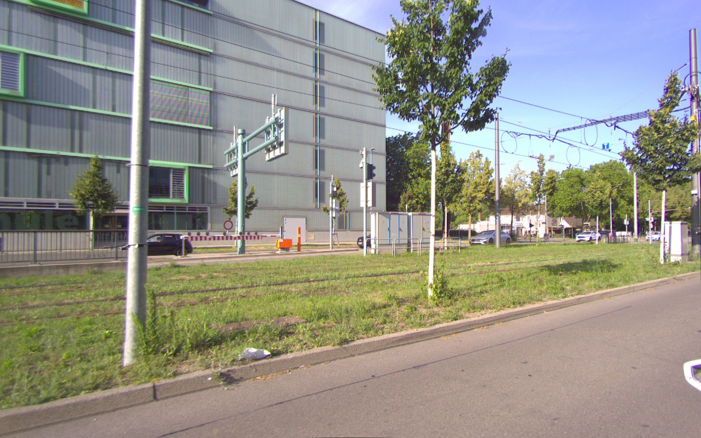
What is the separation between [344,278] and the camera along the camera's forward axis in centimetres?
991

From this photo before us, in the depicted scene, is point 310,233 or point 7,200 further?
point 310,233

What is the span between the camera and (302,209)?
4042 cm

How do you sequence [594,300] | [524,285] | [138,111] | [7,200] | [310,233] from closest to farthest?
[138,111], [594,300], [524,285], [7,200], [310,233]

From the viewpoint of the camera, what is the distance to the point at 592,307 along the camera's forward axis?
6602mm

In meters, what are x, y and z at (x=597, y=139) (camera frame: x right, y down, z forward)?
(13.14, -4.23, 19.32)

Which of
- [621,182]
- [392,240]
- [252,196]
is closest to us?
[392,240]

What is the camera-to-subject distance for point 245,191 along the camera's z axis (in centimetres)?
3673

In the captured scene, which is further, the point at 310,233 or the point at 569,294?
the point at 310,233

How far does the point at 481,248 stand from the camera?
23933 millimetres

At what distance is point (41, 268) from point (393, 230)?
48.0 ft

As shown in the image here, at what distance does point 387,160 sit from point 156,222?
3028cm

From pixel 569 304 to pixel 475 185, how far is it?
45541mm

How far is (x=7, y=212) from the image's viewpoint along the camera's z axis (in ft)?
87.5

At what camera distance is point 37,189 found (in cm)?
2771

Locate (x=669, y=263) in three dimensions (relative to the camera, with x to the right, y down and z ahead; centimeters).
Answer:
(1175, 151, 1336)

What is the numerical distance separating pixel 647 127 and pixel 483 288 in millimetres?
11483

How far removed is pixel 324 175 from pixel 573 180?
59893mm

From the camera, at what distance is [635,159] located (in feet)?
45.6

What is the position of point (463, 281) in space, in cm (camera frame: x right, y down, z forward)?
(290, 151, 948)

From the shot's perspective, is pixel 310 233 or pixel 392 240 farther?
pixel 310 233

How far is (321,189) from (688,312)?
36992mm

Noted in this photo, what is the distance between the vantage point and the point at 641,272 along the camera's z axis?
10.9 meters
